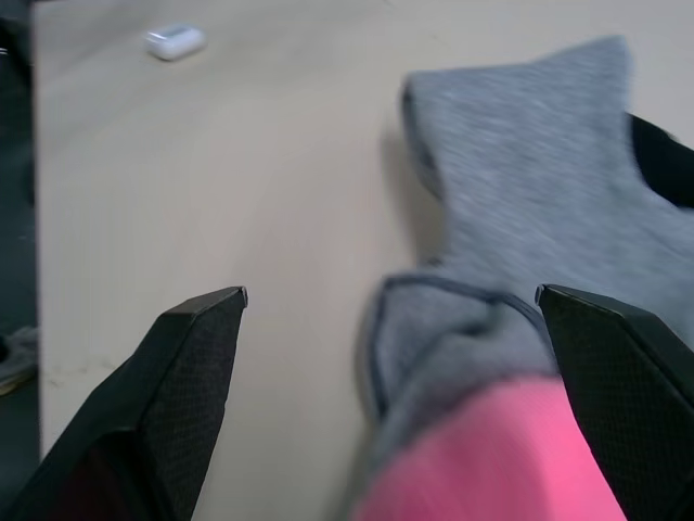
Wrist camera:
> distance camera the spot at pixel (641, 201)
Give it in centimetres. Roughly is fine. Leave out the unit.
21
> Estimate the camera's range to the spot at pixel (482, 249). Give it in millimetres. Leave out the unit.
200
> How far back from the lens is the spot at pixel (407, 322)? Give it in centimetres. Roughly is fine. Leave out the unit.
18
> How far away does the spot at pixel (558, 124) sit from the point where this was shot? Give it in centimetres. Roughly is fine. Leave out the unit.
22
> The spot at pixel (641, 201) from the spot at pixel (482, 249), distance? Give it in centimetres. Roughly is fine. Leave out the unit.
9
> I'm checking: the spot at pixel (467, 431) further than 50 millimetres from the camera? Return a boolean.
true
